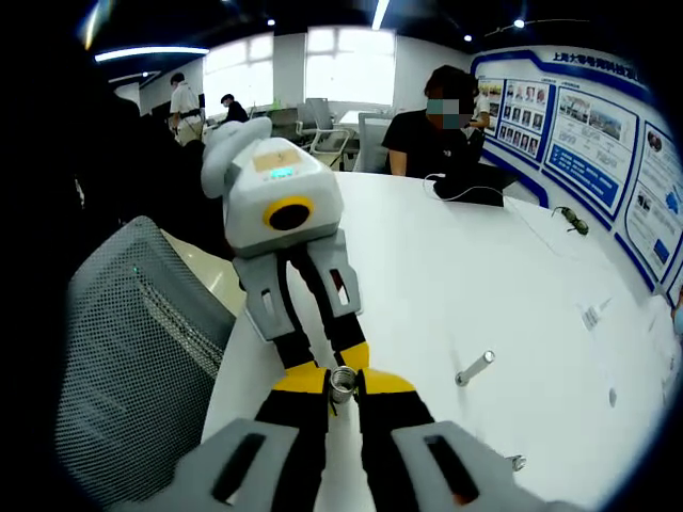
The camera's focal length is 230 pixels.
* **camera depth of the surface at 527,310:** 0.258 m
* **the surface at 387,356 distance from the surface at 489,420:** 0.138 m
* **spatial distance the surface at 472,278 to the surface at 527,310:** 0.111 m
* **the surface at 303,74 depth value:** 3.137 m
* **viewer distance to the surface at 387,356:** 0.216 m
* **shallower of the surface at 499,369 and the surface at 489,420:** the surface at 489,420
* **distance from camera to the surface at 472,278:** 0.306 m
* **the surface at 173,284 depth from viewpoint:** 0.175 m
